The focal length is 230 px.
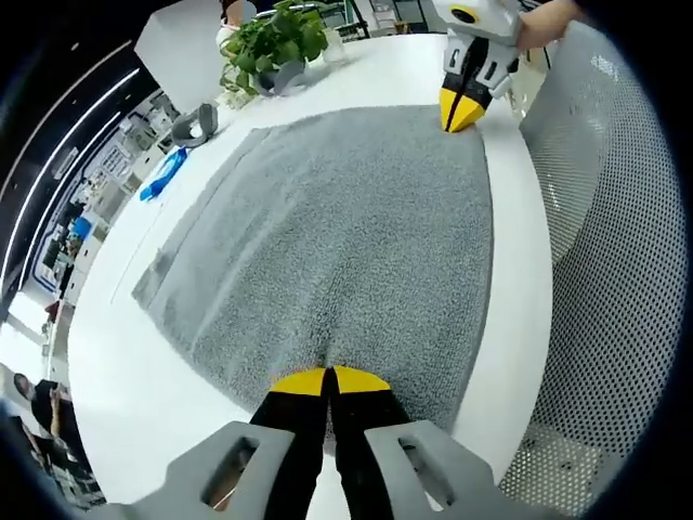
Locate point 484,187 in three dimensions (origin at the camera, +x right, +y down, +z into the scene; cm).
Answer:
(11.9, -6.1, 15.0)

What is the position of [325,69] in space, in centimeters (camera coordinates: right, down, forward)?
(-3.9, -61.7, 53.6)

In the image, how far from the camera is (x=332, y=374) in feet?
0.344

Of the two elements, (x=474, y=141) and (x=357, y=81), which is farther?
(x=357, y=81)

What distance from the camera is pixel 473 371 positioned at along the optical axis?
0.097 m

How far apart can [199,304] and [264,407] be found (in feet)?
0.475

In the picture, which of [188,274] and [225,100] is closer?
[188,274]

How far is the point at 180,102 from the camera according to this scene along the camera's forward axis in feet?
7.192

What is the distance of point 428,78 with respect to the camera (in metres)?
0.301

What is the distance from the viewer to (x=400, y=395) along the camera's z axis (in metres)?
0.102

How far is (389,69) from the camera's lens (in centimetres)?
37.8

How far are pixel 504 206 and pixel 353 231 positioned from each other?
12.1cm

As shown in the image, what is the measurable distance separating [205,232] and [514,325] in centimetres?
29.6

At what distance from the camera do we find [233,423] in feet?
0.181

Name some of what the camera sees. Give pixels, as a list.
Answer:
- white table (119, 358)
- potted plant (276, 38)

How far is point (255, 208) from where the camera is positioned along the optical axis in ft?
0.717

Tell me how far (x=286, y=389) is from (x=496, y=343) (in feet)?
0.366

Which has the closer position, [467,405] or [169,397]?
[467,405]
